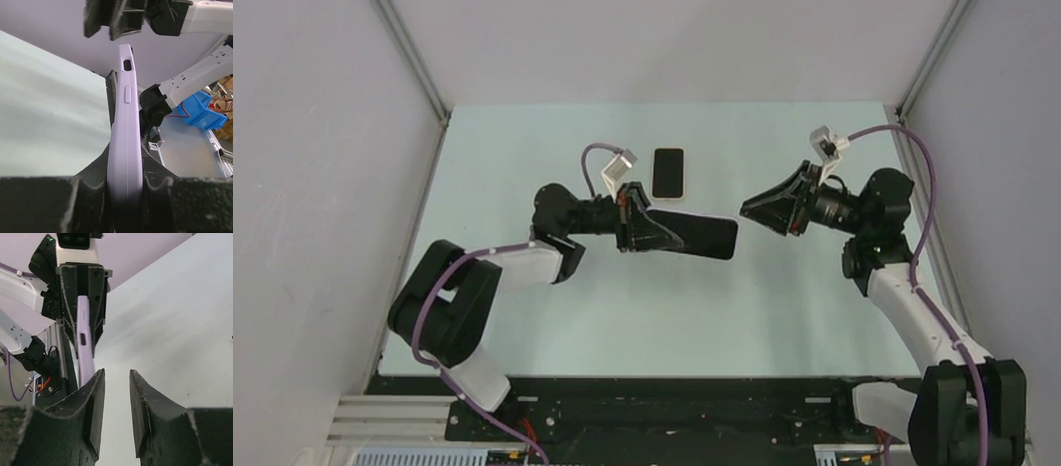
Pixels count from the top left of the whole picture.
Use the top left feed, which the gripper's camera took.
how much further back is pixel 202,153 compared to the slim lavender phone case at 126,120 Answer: 0.651 meters
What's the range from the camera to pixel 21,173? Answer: 0.326 meters
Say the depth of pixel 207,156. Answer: 0.754 meters
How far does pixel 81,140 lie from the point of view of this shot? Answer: 0.449 meters
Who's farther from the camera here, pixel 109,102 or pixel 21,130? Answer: Pixel 109,102
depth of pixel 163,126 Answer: 0.713 meters
